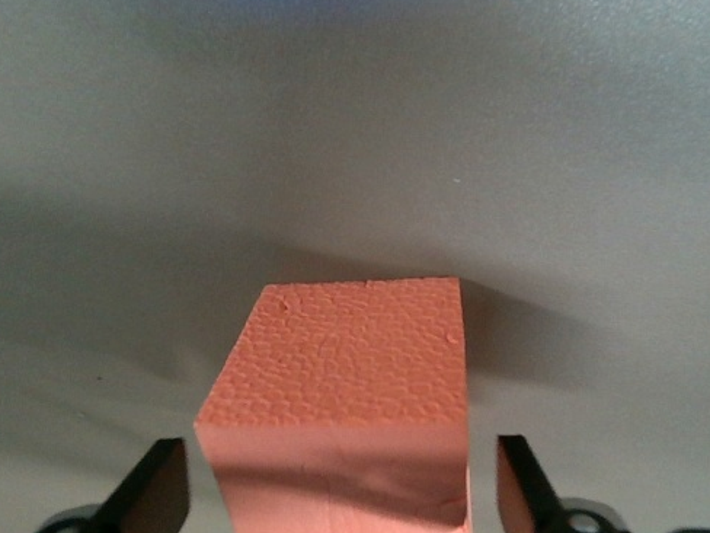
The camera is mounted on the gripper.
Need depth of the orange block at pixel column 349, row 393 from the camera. 13.0 cm, roughly.
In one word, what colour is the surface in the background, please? Grey
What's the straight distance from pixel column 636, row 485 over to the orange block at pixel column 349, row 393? Close to 13.5 cm.
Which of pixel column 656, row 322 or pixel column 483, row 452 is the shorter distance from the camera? Pixel column 656, row 322 is in front.
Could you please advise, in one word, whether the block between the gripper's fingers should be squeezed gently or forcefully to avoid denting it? Gently
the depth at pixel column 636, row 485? 20.1 cm or so.
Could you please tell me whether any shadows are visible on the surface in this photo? Yes, there are shadows.
